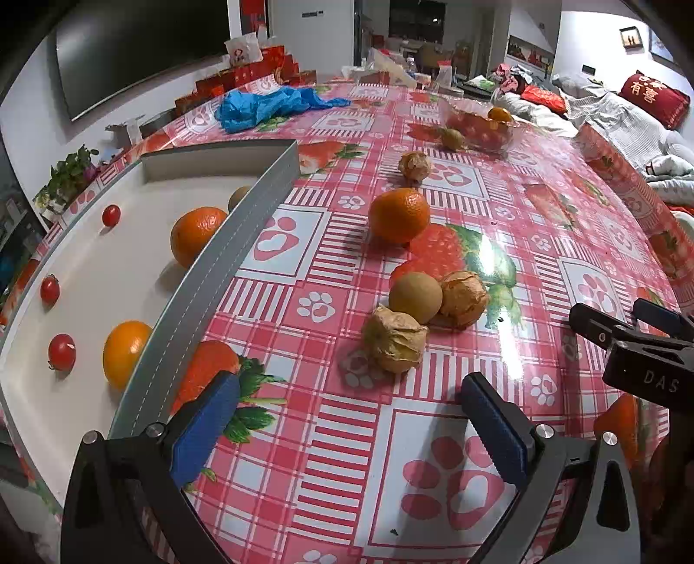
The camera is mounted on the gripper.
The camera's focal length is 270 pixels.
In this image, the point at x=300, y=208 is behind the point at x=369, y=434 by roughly 9 centimetres.
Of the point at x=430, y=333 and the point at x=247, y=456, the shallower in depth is the point at x=247, y=456.
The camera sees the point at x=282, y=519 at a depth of 8 centimetres.
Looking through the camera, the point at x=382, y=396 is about 11 centimetres away.
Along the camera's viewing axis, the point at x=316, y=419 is 10 centimetres out.
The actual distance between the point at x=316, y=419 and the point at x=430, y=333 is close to 7 centimetres.
